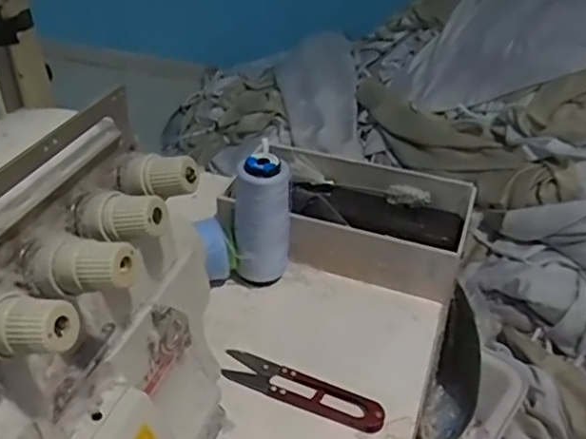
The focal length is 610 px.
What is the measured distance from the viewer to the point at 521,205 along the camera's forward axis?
4.602 ft

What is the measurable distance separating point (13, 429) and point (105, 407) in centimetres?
6.9

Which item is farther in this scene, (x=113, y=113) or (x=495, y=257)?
(x=495, y=257)

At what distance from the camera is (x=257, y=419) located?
404 millimetres

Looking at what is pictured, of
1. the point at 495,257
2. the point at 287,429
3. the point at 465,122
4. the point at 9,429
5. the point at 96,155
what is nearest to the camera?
the point at 9,429

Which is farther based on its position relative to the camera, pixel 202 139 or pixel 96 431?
pixel 202 139

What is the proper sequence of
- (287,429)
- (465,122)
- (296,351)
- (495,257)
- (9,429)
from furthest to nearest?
(465,122) > (495,257) > (296,351) > (287,429) > (9,429)

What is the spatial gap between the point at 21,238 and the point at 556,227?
1330 mm

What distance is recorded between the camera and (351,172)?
1.925 feet

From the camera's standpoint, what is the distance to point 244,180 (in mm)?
451

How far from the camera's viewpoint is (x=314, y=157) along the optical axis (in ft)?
1.941

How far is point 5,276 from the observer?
8.51 inches

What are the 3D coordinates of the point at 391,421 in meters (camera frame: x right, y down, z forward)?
(0.065, 0.134, 0.408)

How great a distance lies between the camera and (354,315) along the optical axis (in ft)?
1.603

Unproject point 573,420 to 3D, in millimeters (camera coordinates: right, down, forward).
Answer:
(506, 364, 1130)

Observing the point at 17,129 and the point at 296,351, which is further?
the point at 296,351

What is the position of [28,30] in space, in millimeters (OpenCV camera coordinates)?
(-257, -183, 579)

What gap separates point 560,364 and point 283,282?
904 millimetres

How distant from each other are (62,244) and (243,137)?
1.660m

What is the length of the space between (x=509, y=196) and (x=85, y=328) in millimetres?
1279

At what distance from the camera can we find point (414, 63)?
5.681ft

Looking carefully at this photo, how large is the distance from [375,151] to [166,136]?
0.845 meters

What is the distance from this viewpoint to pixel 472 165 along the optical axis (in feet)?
5.034
